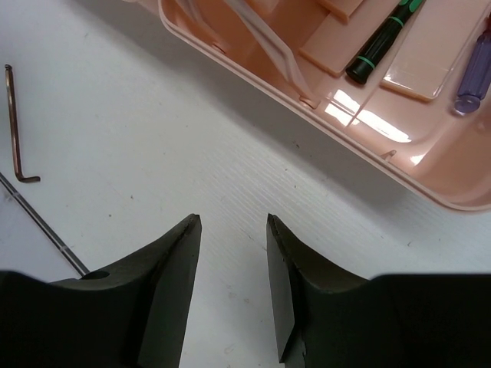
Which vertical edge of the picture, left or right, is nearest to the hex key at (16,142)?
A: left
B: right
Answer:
A: left
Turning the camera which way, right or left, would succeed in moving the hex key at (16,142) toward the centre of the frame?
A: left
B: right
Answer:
A: left
